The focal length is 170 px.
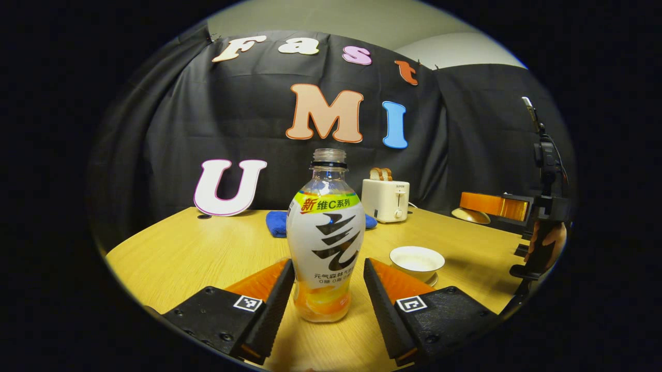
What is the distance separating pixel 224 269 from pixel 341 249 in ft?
0.801

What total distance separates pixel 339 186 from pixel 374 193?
505 mm

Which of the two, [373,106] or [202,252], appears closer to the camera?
[202,252]

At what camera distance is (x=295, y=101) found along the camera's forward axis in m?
0.698

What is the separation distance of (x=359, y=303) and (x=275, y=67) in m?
1.075

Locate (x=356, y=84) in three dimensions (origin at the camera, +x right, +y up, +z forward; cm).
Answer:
(14.5, 67.2, 75.9)

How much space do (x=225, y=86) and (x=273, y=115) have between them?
13.64 inches

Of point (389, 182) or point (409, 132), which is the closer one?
point (389, 182)

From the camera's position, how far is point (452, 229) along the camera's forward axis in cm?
46.4

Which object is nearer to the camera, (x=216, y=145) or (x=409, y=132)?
(x=216, y=145)

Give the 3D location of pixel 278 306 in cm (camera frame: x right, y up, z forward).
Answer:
(-3.4, -8.7, 7.8)

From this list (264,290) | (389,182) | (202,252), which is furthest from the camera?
(389,182)

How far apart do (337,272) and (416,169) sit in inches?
34.25

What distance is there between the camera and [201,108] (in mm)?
518

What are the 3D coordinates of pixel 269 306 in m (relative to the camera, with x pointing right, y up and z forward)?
(-0.035, -0.077, 0.067)

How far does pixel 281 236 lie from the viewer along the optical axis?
40.0 cm

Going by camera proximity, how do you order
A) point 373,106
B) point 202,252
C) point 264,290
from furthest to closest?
point 373,106
point 202,252
point 264,290

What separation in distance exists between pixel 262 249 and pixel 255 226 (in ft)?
0.551

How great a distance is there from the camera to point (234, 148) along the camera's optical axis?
629mm

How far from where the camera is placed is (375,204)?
58.0cm

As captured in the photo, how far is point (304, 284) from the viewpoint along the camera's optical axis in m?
0.128

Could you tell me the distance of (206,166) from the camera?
569 millimetres

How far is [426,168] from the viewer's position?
81.6 cm
